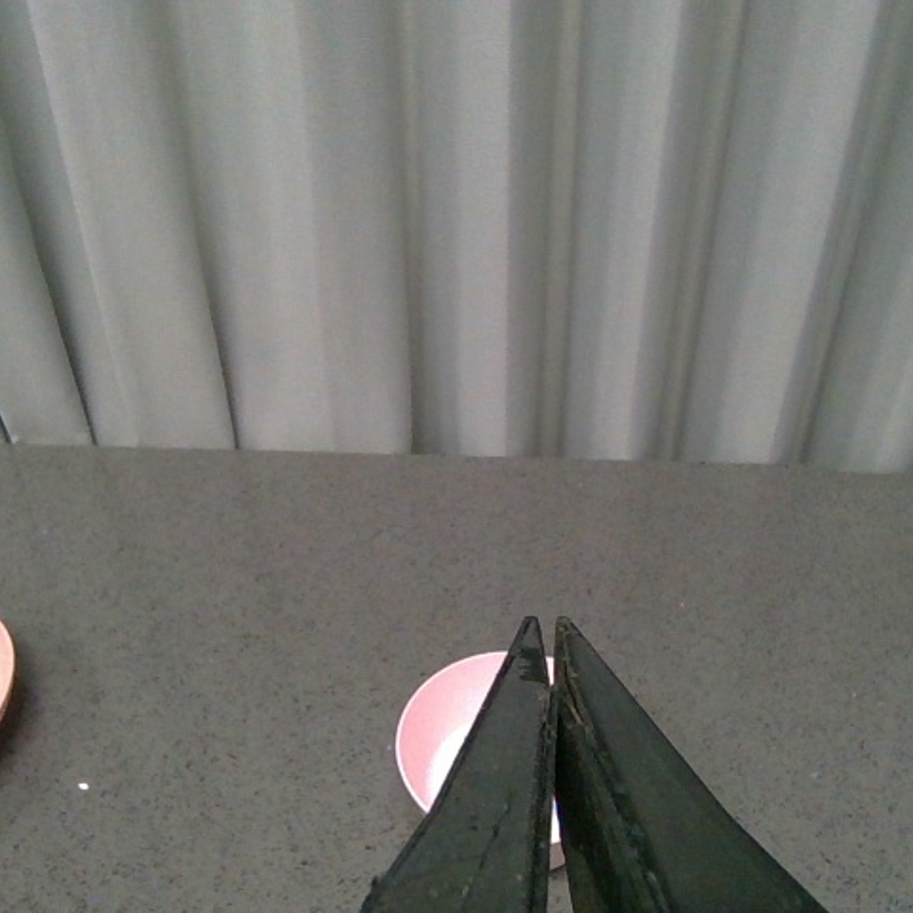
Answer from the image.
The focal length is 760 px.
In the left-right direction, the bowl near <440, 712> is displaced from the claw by 23 mm left.
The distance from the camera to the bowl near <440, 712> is 425 mm.
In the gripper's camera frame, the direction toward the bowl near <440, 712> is down.
